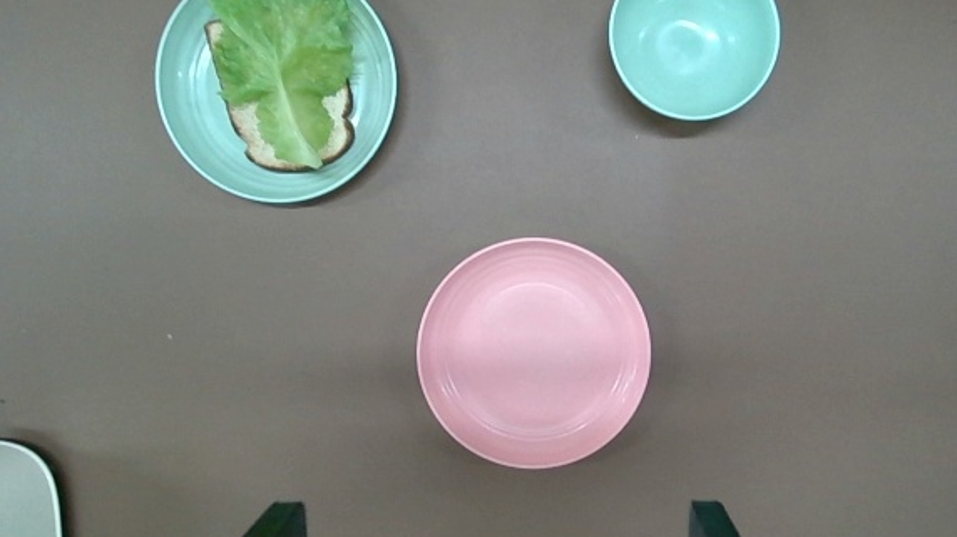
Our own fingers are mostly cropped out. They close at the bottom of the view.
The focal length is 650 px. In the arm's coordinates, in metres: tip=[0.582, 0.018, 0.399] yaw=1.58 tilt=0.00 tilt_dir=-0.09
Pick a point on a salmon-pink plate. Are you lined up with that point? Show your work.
Salmon-pink plate: pixel (532, 350)
Going straight down, the gripper lands at: (529, 300)
Offset right in the image ≈ 0.002 m
Offset up in the image ≈ -0.043 m
Image right, in the arm's axes = (cos(yaw), sin(yaw)) = (cos(1.58), sin(1.58)) = (-0.009, 1.000)
Image up, in the arm's axes = (-sin(yaw), cos(yaw)) = (-1.000, -0.009)
Move = offset right × image right + offset up × image up = 0.002 × (-0.009, 1.000) + (-0.043) × (-1.000, -0.009) = (0.043, 0.002) m
New position = tip + move = (0.582, 0.018) + (0.043, 0.002) = (0.625, 0.020) m
Distance to move = √(0.043² + 0.002²) = 0.043 m
Lined up (within 0.02 m)? 0.043 ≥ 0.02, so no
